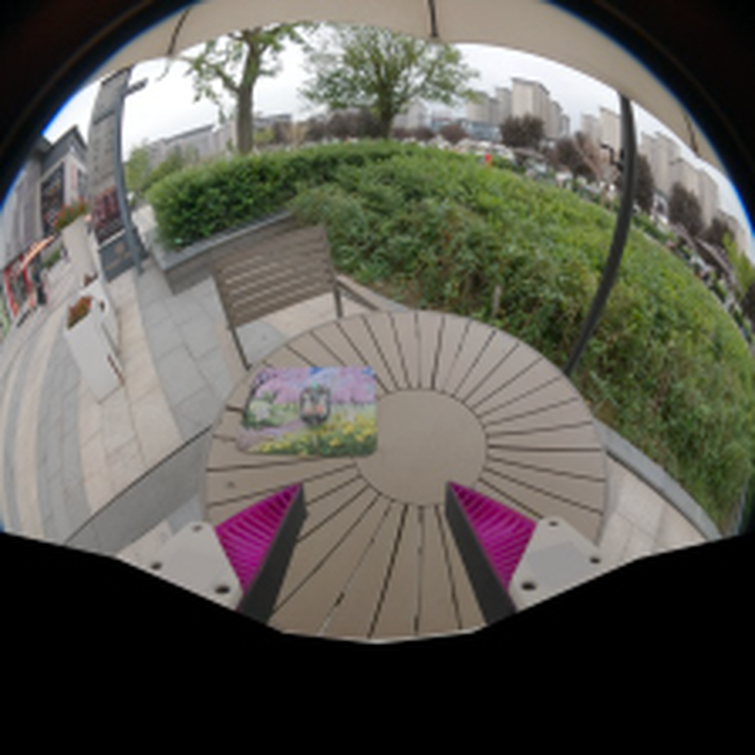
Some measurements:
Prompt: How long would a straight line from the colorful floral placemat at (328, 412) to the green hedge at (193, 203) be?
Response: About 3231 mm

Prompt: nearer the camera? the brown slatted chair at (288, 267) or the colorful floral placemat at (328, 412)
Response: The colorful floral placemat

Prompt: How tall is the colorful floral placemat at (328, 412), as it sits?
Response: About 22 mm

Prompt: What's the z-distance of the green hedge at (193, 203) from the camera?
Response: About 2294 mm

